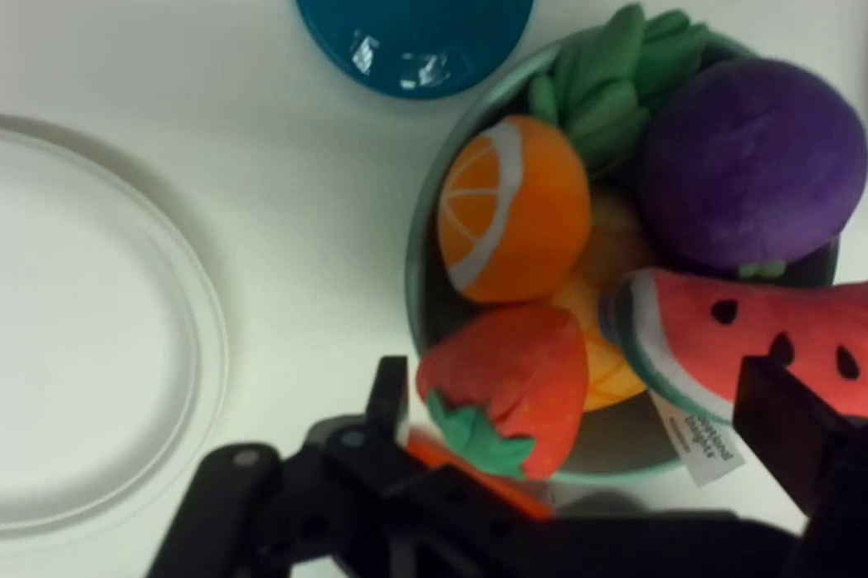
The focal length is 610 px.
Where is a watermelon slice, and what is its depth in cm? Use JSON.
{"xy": [815, 340], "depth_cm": 16.8}
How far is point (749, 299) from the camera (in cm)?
17.5
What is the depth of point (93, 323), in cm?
25.3
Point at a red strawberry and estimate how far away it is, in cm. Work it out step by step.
Pixel: (512, 374)
Endpoints: (502, 309), (502, 476)
Size in pixels = 476 - 309 = 167 px
Actual size ≈ 4.9 cm
Depth = focal length * actual size / size in pixels = 610 * 4.9 / 167 = 17.9 cm
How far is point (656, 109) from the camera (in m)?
0.20
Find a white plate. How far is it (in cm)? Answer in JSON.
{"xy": [44, 315], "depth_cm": 24.8}
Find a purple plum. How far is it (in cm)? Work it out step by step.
Pixel: (753, 162)
Endpoints: (649, 127), (856, 207)
Size in pixels = sqrt((856 - 649)^2 + (207 - 127)^2) = 222 px
Actual size ≈ 6.5 cm
Depth = focal length * actual size / size in pixels = 610 * 6.5 / 222 = 17.9 cm
